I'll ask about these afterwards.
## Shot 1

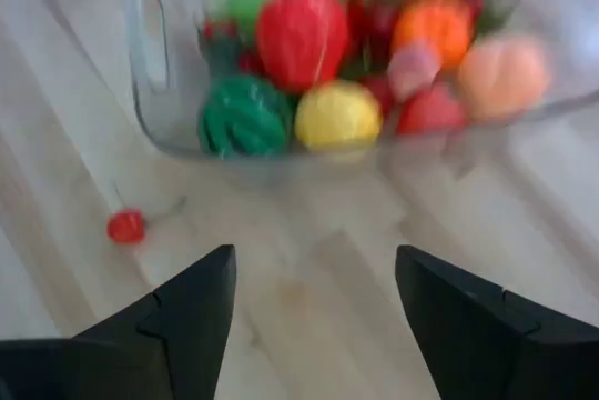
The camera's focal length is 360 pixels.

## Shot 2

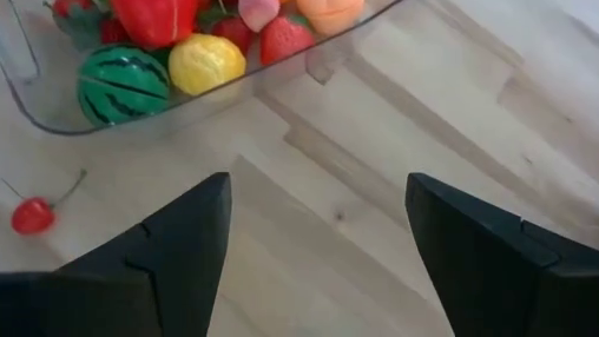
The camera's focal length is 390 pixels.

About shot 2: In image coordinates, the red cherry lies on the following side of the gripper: left.
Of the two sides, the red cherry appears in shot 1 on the left.
